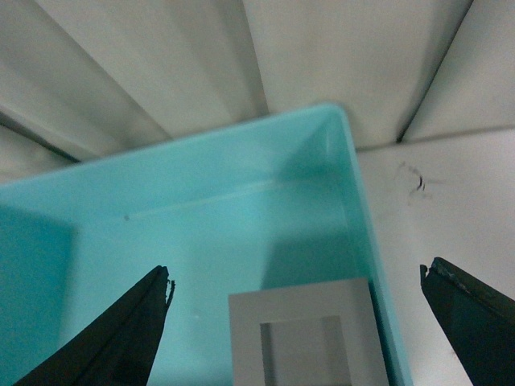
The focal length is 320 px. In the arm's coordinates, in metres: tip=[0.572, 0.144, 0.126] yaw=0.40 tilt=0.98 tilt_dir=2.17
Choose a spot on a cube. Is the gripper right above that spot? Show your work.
Cube: at (302, 337)
Where the gripper would land: (318, 305)
Error right in the picture ~ -0.011 m
Error up in the picture ~ -0.018 m
Picture right, in the arm's axes = (cos(yaw), sin(yaw)) = (cos(0.40), sin(0.40)) = (0.921, 0.389)
Picture up, in the arm's axes = (-sin(yaw), cos(yaw)) = (-0.389, 0.921)
Move = error right * picture right + error up * picture up = -0.011 * (0.921, 0.389) + (-0.018) * (-0.389, 0.921) = (-0.003, -0.021) m
Target = tip + move = (0.572, 0.144) + (-0.003, -0.021) = (0.569, 0.123) m
Distance to move = sqrt((-0.003)**2 + (-0.021)**2) = 0.021 m
Lined up (within 0.02 m)? 0.021 >= 0.02, so no
